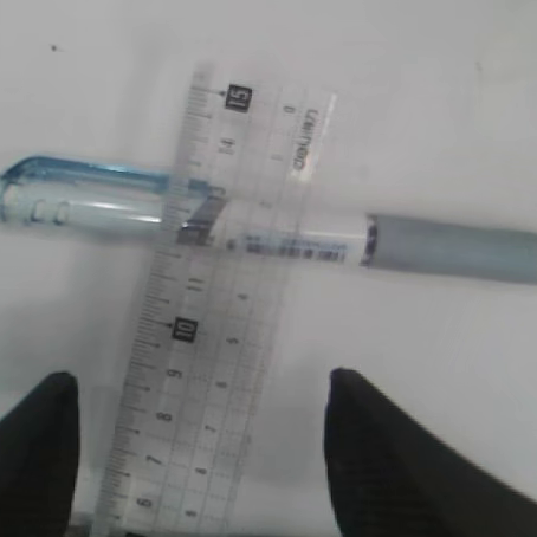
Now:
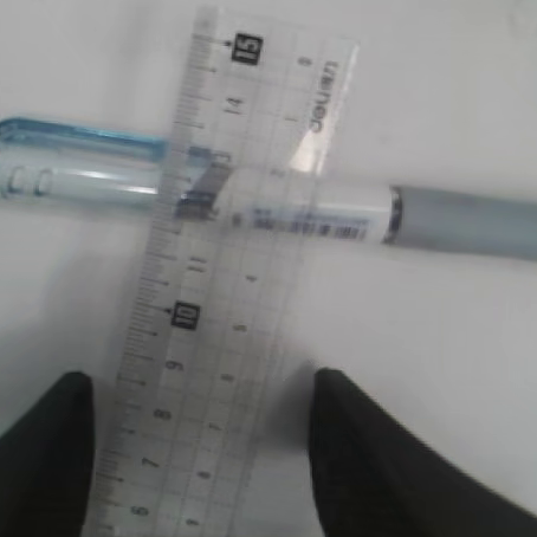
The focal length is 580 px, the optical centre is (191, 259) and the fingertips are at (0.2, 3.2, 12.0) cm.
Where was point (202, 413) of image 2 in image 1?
[199, 416]
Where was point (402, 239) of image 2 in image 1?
[378, 261]
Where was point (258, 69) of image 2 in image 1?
[248, 115]
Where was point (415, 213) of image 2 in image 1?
[390, 239]
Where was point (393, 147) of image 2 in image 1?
[370, 180]
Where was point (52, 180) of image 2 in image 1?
[69, 211]
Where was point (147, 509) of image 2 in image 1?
[150, 501]
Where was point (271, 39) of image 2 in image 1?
[260, 90]
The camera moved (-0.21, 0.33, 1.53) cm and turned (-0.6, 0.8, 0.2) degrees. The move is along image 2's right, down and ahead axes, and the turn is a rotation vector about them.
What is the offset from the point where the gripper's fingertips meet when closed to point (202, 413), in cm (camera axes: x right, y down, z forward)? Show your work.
Match in image 1: (199, 416)
Lens distortion: small
With the camera's turn undone = (199, 416) rotated by (0.6, -0.8, -0.2) degrees = (191, 409)
Shift in x = 191 - 202 = -11 px
Pixels from centre = 191 - 191 = 0 px
Depth = (focal length * move right - pixels from centre * move ahead) / shift = (580 * (-0.21) - 0 * 1.53) / (-11) = (-121.8 - 0) / (-11) = -121.8 / (-11) = 11.1 cm
Right of the camera = (x - centre x) * depth / focal length = (202 - 191) * 11.1 / 580 = 0.2 cm
Down from the camera = (y - centre y) * depth / focal length = (413 - 259) * 11.1 / 580 = 2.9 cm
Offset = (right, down, depth) - fingertips = (0.2, 2.9, 11.1) - (0.2, 3.2, 12.0) = (0.0, -0.3, -0.9) cm
Between the fingers? yes
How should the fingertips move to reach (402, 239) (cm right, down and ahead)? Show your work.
Match in image 1: (378, 261)
Lens distortion: small
With the camera's turn undone = (378, 261) rotated by (0.6, -0.8, -0.2) degrees = (369, 254)
Shift in x = 369 - 402 = -33 px
Pixels from centre = 369 - 191 = 178 px
Depth = (focal length * move right - pixels from centre * move ahead) / shift = (580 * (-0.21) - 178 * 1.53) / (-33) = (-121.8 - 272.34) / (-33) = -394.14 / (-33) = 11.9 cm
Right of the camera = (x - centre x) * depth / focal length = (402 - 191) * 11.9 / 580 = 4.3 cm
Down from the camera = (y - centre y) * depth / focal length = (239 - 259) * 11.9 / 580 = -0.4 cm
Offset = (right, down, depth) - fingertips = (4.3, -0.4, 11.9) - (0.2, 3.2, 12.0) = (4.1, -3.6, -0.1) cm
Between the fingers? no
